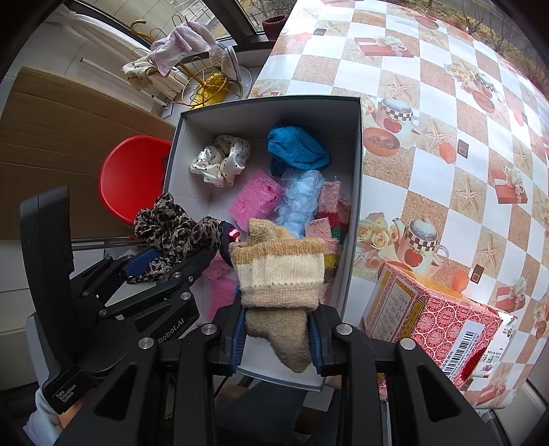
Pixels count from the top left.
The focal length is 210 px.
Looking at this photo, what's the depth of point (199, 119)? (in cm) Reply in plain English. In this image, the depth of point (199, 119) is roughly 22.3 centimeters.
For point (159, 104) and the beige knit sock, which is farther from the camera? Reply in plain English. Of point (159, 104) and the beige knit sock, the one sitting further away is point (159, 104).
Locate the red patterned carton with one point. (436, 315)
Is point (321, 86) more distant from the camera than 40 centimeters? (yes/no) no
